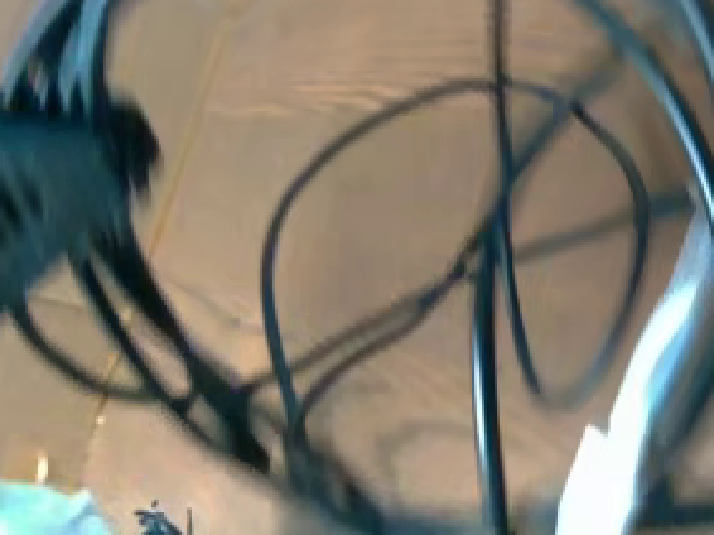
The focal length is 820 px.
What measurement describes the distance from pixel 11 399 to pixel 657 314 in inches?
32.04

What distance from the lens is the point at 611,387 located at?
0.346 m

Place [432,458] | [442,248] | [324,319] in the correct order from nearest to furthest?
[432,458] < [442,248] < [324,319]

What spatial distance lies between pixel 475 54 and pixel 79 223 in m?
0.398

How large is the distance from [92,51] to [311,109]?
22.53 inches

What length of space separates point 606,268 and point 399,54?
0.968 feet

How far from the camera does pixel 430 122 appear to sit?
1.768ft

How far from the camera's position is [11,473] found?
38.19 inches

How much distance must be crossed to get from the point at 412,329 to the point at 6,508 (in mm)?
694

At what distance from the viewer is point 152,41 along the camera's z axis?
95.8 centimetres

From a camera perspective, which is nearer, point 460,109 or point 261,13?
point 460,109

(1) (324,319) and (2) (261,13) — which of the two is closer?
(1) (324,319)

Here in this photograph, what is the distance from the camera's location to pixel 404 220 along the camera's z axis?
0.533m

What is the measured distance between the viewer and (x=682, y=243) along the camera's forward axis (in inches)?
13.15

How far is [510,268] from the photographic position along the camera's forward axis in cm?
42.8

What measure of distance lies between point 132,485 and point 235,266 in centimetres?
25.4

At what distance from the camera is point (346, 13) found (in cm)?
70.7

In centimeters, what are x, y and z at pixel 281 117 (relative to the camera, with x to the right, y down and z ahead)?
(-6.6, -13.8, 76.9)

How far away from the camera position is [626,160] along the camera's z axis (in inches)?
14.77

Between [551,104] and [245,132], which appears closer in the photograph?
[551,104]

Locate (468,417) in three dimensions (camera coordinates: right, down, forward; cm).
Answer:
(5.9, 7.9, 42.5)

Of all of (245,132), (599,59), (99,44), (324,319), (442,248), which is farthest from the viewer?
(245,132)

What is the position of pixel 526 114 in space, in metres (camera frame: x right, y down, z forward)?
(0.096, -0.086, 0.453)
